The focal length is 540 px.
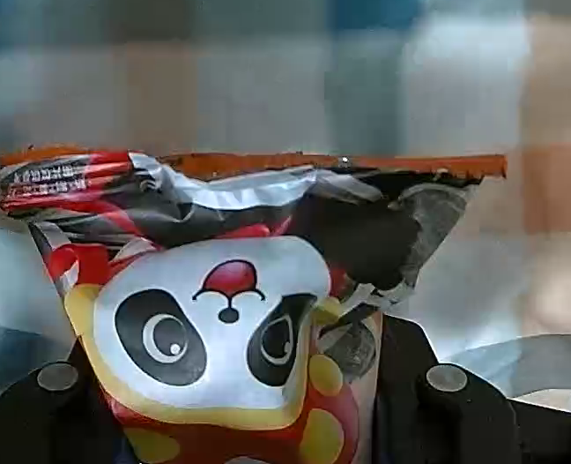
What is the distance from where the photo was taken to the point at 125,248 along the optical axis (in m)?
0.080

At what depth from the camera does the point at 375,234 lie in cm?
8.7

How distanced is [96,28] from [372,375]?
0.119 metres

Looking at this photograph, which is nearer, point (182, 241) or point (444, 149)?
point (182, 241)

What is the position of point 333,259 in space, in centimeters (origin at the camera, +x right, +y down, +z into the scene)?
(0.7, 0.4, 8.5)

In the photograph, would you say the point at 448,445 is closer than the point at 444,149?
Yes

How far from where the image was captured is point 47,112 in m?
0.151

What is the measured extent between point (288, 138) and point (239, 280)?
0.071 m

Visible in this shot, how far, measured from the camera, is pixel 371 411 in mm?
84

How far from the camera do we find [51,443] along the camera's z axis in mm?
68

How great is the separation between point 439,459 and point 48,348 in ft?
0.482

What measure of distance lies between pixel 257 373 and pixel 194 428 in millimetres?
13

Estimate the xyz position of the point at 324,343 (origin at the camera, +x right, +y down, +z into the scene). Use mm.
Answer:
(6, 17, 84)

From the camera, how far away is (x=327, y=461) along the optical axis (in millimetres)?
80

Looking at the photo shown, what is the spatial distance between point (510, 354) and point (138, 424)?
10.8 cm

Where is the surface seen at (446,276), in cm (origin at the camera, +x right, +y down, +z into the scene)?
(4.3, 1.3, 14.2)

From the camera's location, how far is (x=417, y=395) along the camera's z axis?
83mm

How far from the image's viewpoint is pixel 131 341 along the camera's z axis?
7.4 centimetres

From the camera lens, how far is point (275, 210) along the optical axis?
0.085m

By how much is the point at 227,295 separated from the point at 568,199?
10.1cm
